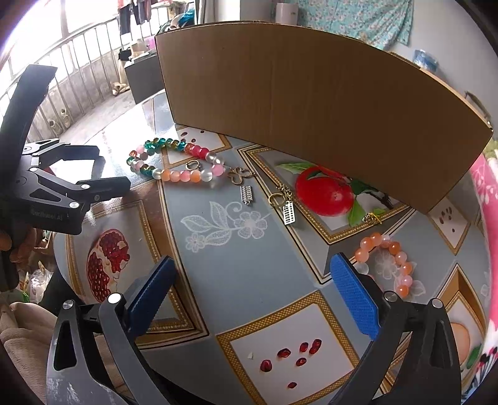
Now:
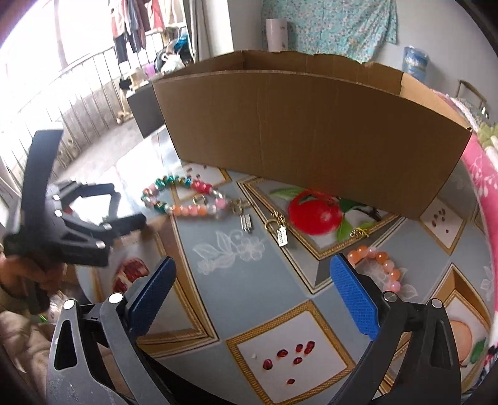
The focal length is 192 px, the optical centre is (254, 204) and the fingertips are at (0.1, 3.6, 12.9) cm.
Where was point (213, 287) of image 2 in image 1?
[204, 268]
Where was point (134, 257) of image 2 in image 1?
[113, 228]
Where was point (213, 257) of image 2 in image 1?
[204, 232]
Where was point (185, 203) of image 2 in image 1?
[176, 168]
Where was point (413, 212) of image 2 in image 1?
[423, 205]
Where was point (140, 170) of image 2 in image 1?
[129, 135]
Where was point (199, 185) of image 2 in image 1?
[194, 148]
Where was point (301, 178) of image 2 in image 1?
[310, 154]
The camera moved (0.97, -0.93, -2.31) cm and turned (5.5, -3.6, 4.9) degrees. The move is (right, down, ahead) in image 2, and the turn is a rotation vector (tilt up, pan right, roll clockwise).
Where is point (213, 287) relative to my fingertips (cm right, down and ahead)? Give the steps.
In image 1: (204, 268)
Lens distortion: small
Corrected for the turn = (204, 268) rotated by (-5.5, 3.6, -4.9) degrees = (222, 292)
Shift in x = 222 − 213 = 9 px, too small to triangulate
Estimated depth ≈ 12.6 cm
Right of the camera ≈ -2.9 cm
Down from the camera ≈ 6.0 cm
From the fingertips = (right, down, depth) − fingertips = (-2.9, 6.0, 12.6) − (0.1, 3.6, 12.9) = (-3.0, 2.4, -0.3) cm
Would the fingertips close on that exact spot? no
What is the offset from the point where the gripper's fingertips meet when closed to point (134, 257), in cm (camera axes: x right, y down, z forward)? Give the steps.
In image 1: (113, 228)
Lens distortion: too large to triangulate
Estimated depth ≈ 14.5 cm
Right of the camera ≈ -10.9 cm
Down from the camera ≈ 4.9 cm
From the fingertips = (right, down, depth) − fingertips = (-10.9, 4.9, 14.5) − (0.1, 3.6, 12.9) = (-11.0, 1.3, 1.6) cm
Would the fingertips close on that exact spot? no
